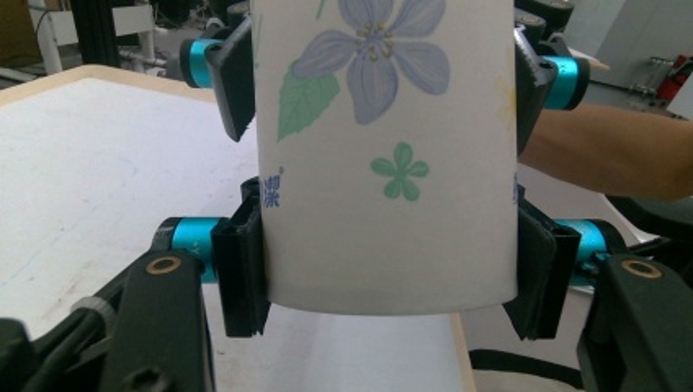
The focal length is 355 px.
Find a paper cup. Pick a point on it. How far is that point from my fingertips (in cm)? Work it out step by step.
Where the fingertips would meet: at (379, 215), depth ≈ 11.2 cm
Paper cup: at (384, 153), depth ≈ 5.6 cm
Ahead = object depth - fingertip depth = 5.6 - 11.2 = -5.6 cm
Right of the fingertips ≈ -0.4 cm
Down from the fingertips ≈ -1.3 cm
Total distance = √(ahead² + right² + down²) = √((-5.6)² + (-0.4)² + (-1.3)²) = 5.8 cm
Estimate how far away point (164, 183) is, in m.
0.342
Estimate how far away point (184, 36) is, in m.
3.263
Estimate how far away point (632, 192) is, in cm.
29.6
